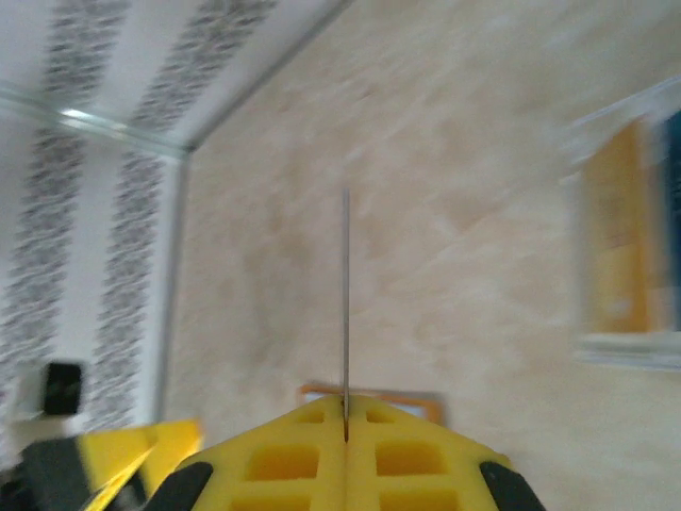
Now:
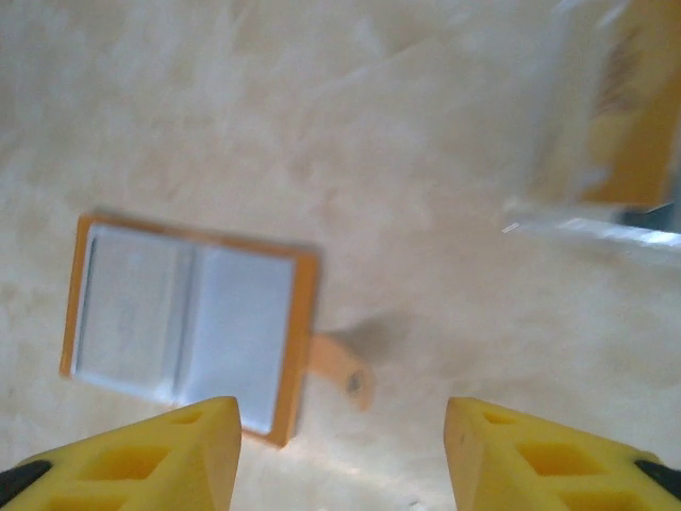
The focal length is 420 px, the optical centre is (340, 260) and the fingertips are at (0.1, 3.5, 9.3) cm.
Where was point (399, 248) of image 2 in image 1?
[501, 389]
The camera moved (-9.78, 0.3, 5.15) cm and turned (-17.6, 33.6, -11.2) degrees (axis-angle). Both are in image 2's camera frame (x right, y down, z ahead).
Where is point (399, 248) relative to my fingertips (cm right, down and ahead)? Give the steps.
Match in image 1: (501, 389)
Lens distortion: small
With the camera's turn undone = (501, 389) rotated by (17.6, -33.6, 11.2) degrees = (230, 254)
Parallax in x = 230 - 399 = -169 px
Pixels from centre = 230 - 340 = -110 px
Depth = (focal length · move right - pixels from centre · move ahead) / parallax = (420 · (-9.78) - (-110) · 5.15) / (-169) = (-4107.6 - (-566.5)) / (-169) = -3541.1 / (-169) = 21.0 cm
Right of the camera = (x - centre x) · depth / focal length = (399 - 340) · 21.0 / 420 = 3.0 cm
Down from the camera = (y - centre y) · depth / focal length = (248 - 260) · 21.0 / 420 = -0.6 cm
From the fingertips = (right, down, depth) - fingertips = (3.0, -0.6, 21.0) - (0.1, 3.5, 9.3) = (2.9, -4.1, 11.7) cm
Would closing now pinch that exact spot? no
